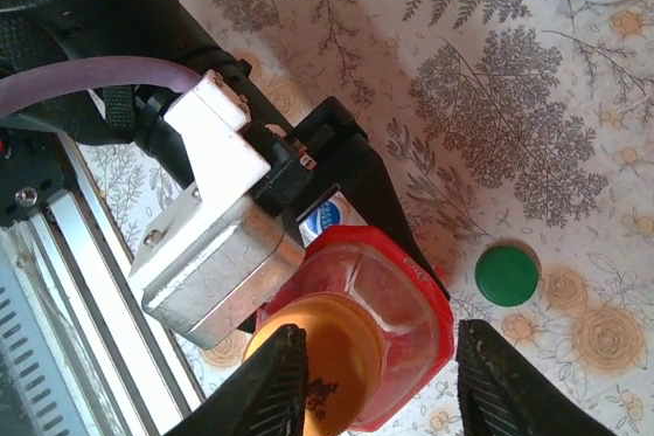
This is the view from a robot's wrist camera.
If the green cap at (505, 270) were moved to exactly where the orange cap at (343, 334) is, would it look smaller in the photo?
No
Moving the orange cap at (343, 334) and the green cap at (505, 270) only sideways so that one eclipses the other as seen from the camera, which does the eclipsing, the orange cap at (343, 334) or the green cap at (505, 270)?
The orange cap
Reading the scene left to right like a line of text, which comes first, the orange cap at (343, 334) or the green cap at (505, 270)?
The orange cap
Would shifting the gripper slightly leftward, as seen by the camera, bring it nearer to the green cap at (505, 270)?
No
